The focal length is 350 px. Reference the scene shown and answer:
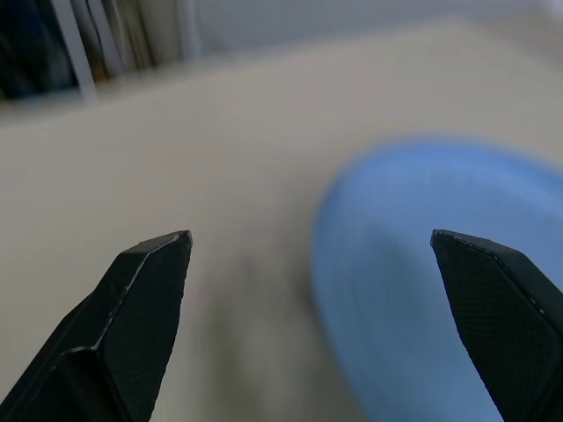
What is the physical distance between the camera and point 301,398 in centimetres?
12.2

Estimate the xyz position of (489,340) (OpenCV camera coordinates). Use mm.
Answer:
(46, 28, 76)

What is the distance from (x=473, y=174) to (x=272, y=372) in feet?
0.564

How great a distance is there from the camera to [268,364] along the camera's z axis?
5.09 inches

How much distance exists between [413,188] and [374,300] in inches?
3.28

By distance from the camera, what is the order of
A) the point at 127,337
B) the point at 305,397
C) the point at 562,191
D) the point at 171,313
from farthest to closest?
the point at 562,191 > the point at 305,397 > the point at 171,313 > the point at 127,337

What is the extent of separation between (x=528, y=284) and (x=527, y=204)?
0.570 feet

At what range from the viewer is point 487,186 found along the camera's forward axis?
21.2 cm

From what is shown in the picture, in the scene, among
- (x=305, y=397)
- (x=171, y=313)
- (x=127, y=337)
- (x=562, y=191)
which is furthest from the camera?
(x=562, y=191)

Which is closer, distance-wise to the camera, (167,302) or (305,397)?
(167,302)

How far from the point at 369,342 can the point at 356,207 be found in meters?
0.073

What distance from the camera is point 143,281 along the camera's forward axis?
71mm

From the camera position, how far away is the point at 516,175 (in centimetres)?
21.7

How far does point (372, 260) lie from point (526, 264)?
9.2cm

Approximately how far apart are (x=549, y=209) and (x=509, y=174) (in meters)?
0.030

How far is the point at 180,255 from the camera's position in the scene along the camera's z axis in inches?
3.66

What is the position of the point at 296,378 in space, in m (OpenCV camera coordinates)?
(0.005, 0.061, 0.127)

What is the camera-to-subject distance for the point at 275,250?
0.536 feet

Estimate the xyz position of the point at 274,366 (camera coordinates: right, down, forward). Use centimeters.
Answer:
(-0.3, 5.8, 12.9)

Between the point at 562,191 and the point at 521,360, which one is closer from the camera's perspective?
the point at 521,360

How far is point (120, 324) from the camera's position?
2.45 inches

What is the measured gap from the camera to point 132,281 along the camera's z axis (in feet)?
0.221

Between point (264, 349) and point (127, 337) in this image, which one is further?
point (264, 349)
